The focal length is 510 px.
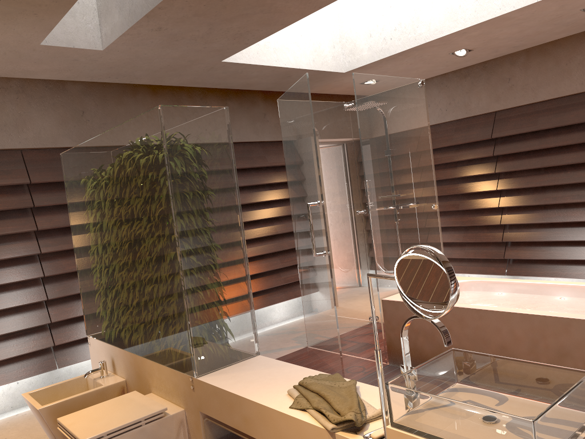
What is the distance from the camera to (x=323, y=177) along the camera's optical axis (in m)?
4.73

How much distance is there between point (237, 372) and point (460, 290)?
97.6 inches

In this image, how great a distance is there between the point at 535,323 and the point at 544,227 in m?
2.68

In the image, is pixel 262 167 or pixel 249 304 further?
pixel 262 167

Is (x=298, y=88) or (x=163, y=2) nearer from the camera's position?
(x=163, y=2)

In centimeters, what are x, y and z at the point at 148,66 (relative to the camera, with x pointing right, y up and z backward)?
(-113, 120, -397)

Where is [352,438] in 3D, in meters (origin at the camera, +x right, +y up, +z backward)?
(0.18, -0.66, -1.53)

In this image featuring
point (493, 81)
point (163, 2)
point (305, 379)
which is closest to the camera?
point (305, 379)

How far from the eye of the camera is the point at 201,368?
7.36 ft

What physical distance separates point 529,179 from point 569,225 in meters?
0.60

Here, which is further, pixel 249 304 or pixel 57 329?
pixel 57 329

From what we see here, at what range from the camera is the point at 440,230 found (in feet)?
14.3

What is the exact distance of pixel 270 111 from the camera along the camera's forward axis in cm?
575

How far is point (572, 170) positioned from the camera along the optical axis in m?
4.99

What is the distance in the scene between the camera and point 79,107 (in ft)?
14.4

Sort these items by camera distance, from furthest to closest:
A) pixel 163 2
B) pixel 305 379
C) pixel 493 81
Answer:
pixel 493 81, pixel 163 2, pixel 305 379

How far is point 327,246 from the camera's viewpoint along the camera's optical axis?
11.9ft

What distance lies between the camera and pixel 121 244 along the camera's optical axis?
2679 millimetres

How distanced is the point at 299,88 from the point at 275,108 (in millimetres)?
2061

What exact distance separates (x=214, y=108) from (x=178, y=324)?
1.00 m

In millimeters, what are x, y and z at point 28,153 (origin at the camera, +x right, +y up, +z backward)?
(-2169, 543, -4168)

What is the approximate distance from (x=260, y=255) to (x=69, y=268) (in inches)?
77.5

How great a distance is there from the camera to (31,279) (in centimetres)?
410
